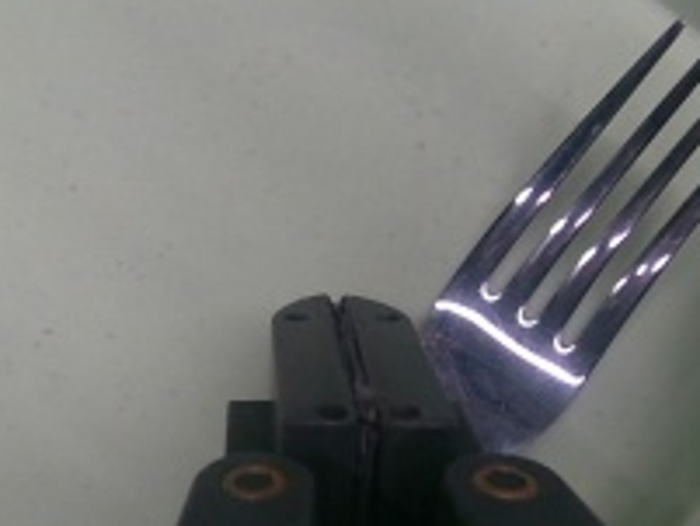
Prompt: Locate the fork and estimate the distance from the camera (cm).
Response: (x=510, y=353), 10 cm

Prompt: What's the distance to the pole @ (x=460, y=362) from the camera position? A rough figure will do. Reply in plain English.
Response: I don't see any pole in this image.

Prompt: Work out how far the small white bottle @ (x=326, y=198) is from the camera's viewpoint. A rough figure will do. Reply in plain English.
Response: I don't see the small white bottle anywhere in the frame.

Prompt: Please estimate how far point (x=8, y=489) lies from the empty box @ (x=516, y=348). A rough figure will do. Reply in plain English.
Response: This photo doesn't show any empty box.

